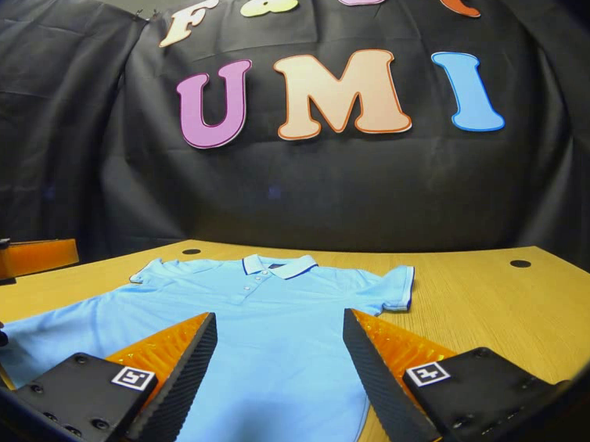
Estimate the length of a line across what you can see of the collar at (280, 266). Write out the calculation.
Physical size ≈ 14.5 cm
Edge pixels: (242, 265), (310, 267)
Size in the image = √((310 − 242)² + (267 − 265)²) = 68 px
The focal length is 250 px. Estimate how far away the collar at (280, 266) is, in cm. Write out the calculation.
Distance = focal length × physical size ÷ size in the image = 250 × 14.5 ÷ 68 = 53.3 cm
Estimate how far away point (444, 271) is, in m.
0.399
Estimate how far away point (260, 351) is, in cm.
22.7
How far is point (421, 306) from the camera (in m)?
0.292
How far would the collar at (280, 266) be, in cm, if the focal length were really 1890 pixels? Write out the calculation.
Distance = focal length × physical size ÷ size in the image = 1890 × 14.5 ÷ 68 = 403.0 cm
